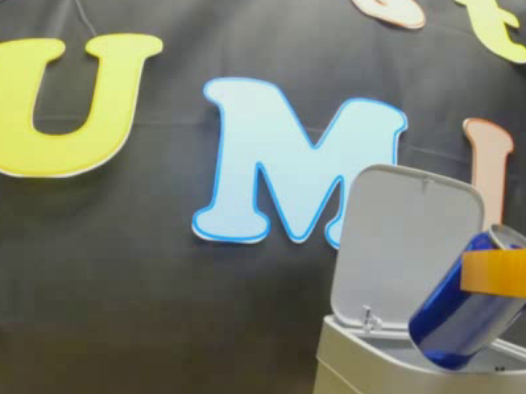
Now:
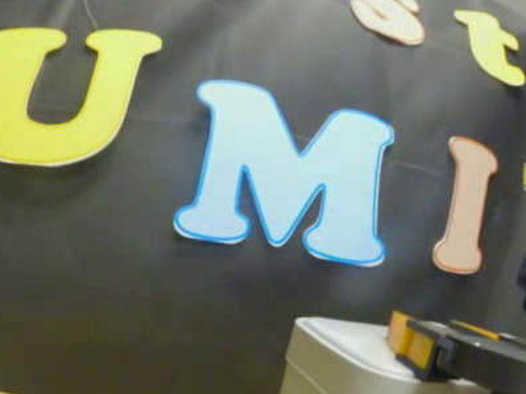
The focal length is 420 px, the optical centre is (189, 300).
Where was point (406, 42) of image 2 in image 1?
[408, 27]
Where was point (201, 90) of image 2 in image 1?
[207, 89]
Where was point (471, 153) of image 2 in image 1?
[486, 134]
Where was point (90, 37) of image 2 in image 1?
[89, 44]
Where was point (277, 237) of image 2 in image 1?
[298, 233]
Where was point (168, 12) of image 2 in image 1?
[165, 13]
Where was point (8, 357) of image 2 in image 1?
[36, 371]
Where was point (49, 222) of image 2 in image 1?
[66, 233]
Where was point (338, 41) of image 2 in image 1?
[339, 30]
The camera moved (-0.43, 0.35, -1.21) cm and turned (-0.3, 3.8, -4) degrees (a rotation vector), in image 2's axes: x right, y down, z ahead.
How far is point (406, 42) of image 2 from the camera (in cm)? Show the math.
Same point in image 1: (408, 27)
Lens distortion: too large to triangulate
Estimated depth ≈ 71.3 cm
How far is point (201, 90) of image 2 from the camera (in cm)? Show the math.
Same point in image 1: (207, 89)
Lens distortion: too large to triangulate
Estimated depth ≈ 68.3 cm
